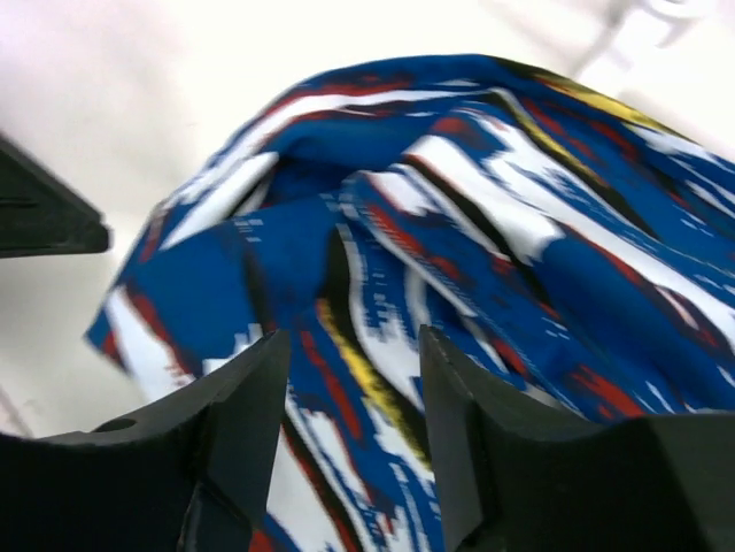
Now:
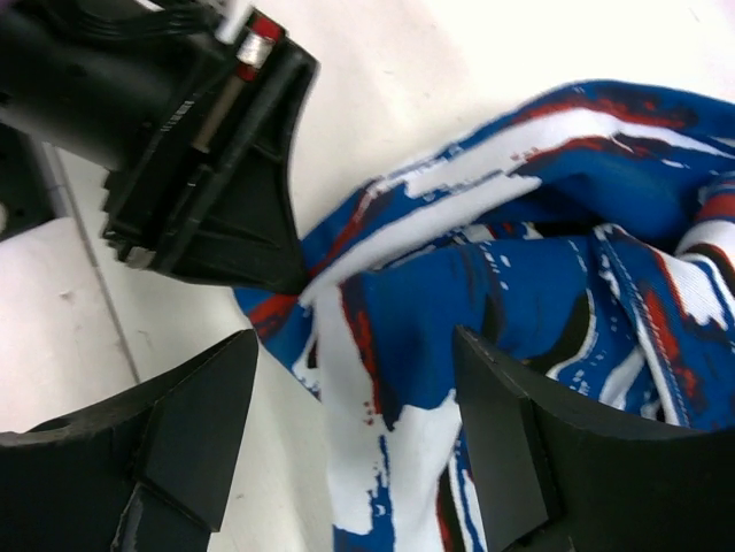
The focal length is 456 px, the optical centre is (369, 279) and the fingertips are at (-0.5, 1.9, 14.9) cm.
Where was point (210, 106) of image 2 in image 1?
out of view
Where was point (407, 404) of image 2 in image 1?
[206, 359]
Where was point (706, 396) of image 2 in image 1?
[469, 274]
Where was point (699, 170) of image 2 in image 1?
[443, 112]
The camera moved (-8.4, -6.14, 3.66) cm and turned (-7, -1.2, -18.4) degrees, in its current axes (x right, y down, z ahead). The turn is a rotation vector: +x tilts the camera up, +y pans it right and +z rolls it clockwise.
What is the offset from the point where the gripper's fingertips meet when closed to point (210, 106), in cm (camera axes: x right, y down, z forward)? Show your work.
In image 1: out of view, so can't triangulate
Depth ≈ 14.8 cm
Right of the camera = (x - centre x) · depth / focal length = (210 - 369) · 14.8 / 456 = -5.2 cm
Down from the camera = (y - centre y) · depth / focal length = (106 - 279) · 14.8 / 456 = -5.6 cm
Offset = (right, down, depth) - fingertips = (-5.2, -5.6, 14.8) - (-0.5, 1.9, 14.9) = (-4.7, -7.5, -0.1) cm
Between the fingers? no
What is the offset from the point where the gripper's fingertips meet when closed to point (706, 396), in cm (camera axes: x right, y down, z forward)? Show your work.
In image 1: (469, 274)
Lens distortion: small
With the camera's turn undone = (469, 274) rotated by (7, 1.2, 18.4) degrees = (485, 253)
Disparity in x = 485 - 706 = -221 px
Pixels from centre = 485 - 369 = 116 px
Depth = (focal length · move right - pixels from centre · move ahead) / disparity = (456 · (-8.4) - 116 · 3.66) / (-221) = (-3830.4 - 424.56) / (-221) = -4254.96 / (-221) = 19.3 cm
Right of the camera ≈ 14.5 cm
Down from the camera ≈ 5.0 cm
Offset = (right, down, depth) - fingertips = (14.5, 5.0, 19.3) - (-0.5, 1.9, 14.9) = (15.0, 3.1, 4.4) cm
Between the fingers? no
